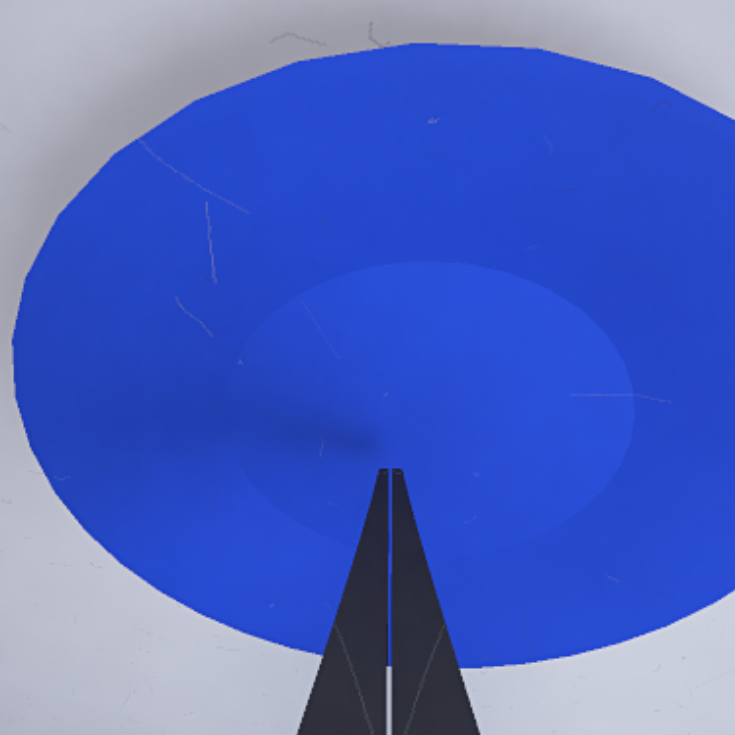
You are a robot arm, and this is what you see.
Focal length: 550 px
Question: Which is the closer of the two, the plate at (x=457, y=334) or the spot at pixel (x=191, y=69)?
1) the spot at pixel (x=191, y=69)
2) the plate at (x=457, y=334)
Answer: 1

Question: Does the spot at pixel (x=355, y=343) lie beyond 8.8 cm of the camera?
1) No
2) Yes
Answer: 2

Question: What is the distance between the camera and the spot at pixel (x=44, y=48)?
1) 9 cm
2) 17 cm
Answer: 1

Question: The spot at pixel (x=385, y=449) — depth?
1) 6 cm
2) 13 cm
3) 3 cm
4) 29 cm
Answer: 2

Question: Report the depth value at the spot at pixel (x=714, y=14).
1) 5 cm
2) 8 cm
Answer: 2

